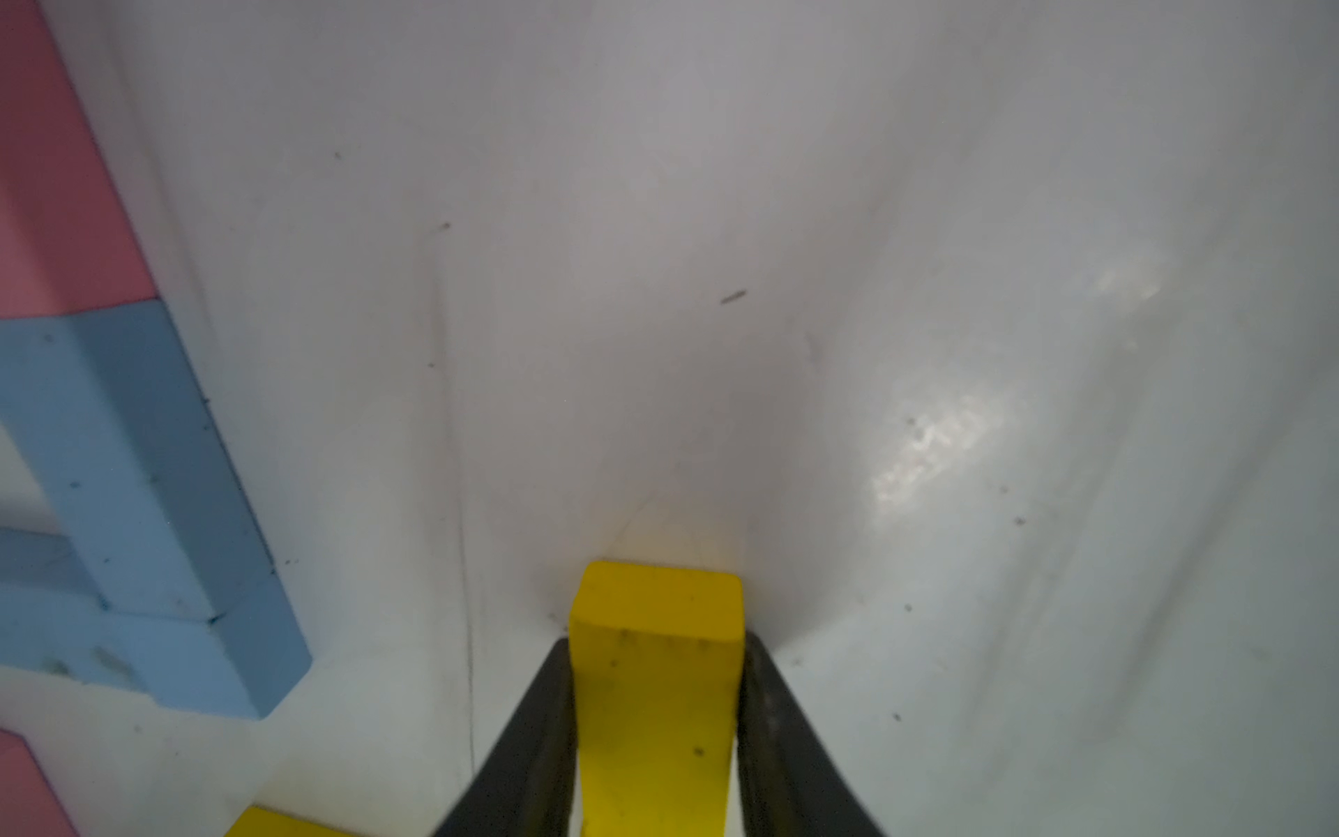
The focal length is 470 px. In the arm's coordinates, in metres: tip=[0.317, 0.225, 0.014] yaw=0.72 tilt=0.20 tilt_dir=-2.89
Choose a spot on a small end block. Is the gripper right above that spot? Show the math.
Small end block: pixel (657, 615)
Going straight down, the gripper lands at: (656, 669)
Error right in the picture ≈ 0.002 m
Error up in the picture ≈ 0.019 m
Picture right, in the arm's axes = (cos(yaw), sin(yaw)) = (cos(0.72), sin(0.72)) = (0.752, 0.659)
Picture up, in the arm's axes = (-sin(yaw), cos(yaw)) = (-0.659, 0.752)
Move = error right × picture right + error up × picture up = 0.002 × (0.752, 0.659) + 0.019 × (-0.659, 0.752) = (-0.011, 0.016) m
Target = tip + move = (0.317, 0.225) + (-0.011, 0.016) = (0.306, 0.241) m
Distance to move = √((-0.011)² + 0.016²) = 0.019 m
Lined up (within 0.02 m)? 0.019 < 0.02, so yes
